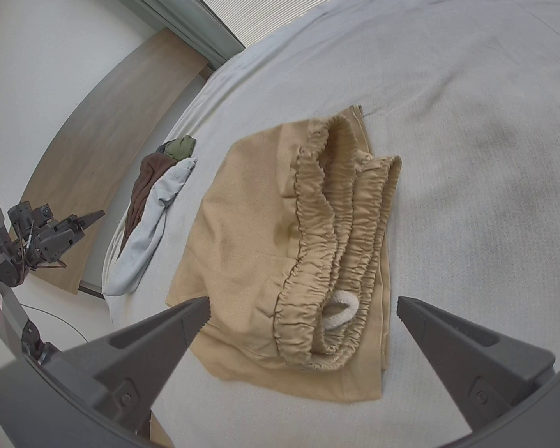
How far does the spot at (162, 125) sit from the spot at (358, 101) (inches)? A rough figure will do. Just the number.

44

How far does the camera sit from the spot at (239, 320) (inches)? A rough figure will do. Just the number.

5

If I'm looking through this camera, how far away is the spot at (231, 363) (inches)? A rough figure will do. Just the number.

6

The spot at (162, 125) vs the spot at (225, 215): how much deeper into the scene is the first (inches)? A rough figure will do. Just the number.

29

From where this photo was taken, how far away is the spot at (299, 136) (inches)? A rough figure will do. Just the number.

7

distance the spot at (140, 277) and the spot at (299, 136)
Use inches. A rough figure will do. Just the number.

18

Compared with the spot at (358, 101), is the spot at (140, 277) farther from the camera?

Yes

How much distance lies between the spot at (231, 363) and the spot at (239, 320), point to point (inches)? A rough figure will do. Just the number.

3

